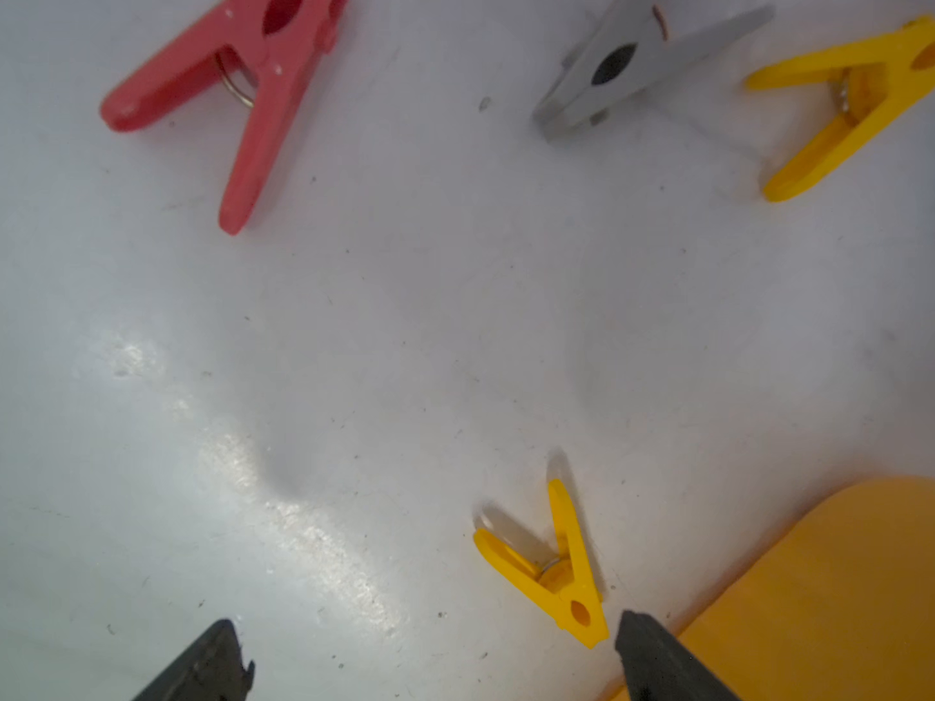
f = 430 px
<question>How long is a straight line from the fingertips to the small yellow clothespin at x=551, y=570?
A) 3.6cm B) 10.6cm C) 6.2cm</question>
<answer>C)</answer>
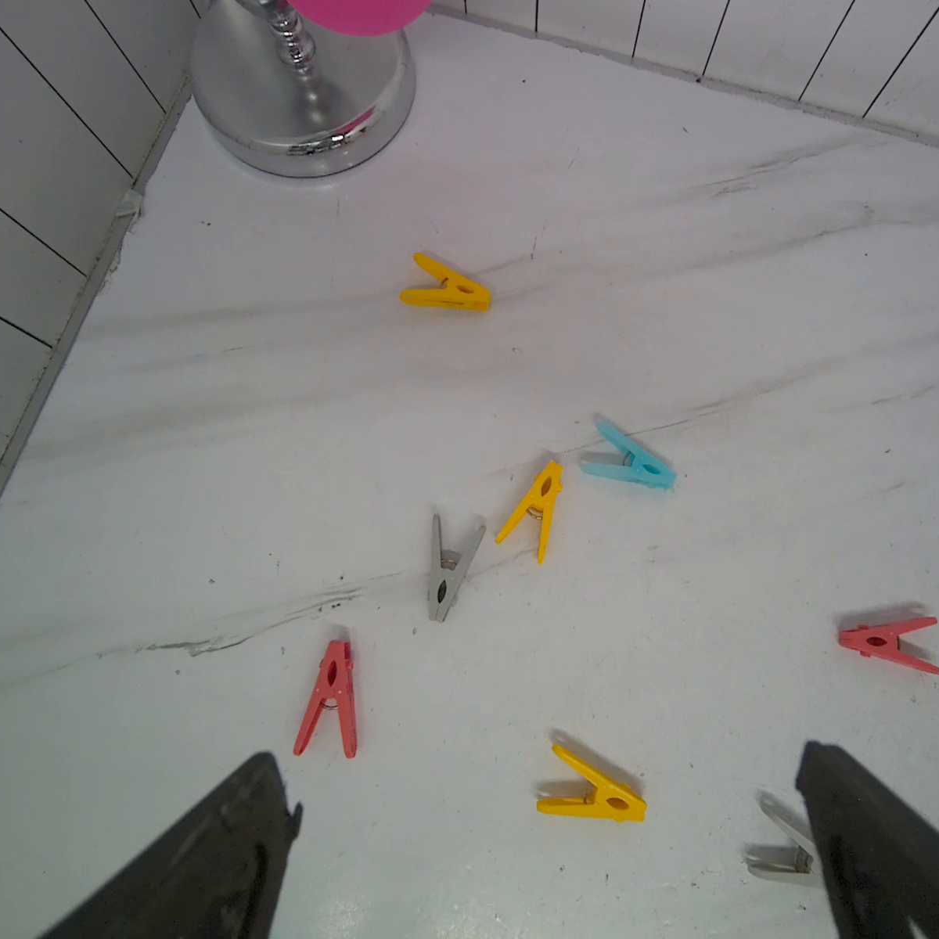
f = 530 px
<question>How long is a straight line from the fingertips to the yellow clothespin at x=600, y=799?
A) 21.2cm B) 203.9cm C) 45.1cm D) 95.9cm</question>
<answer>A)</answer>
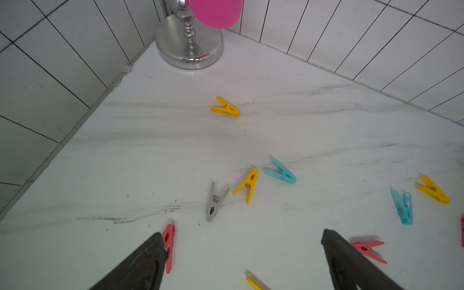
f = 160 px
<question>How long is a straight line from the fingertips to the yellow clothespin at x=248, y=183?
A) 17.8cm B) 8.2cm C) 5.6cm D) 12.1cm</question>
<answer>A)</answer>
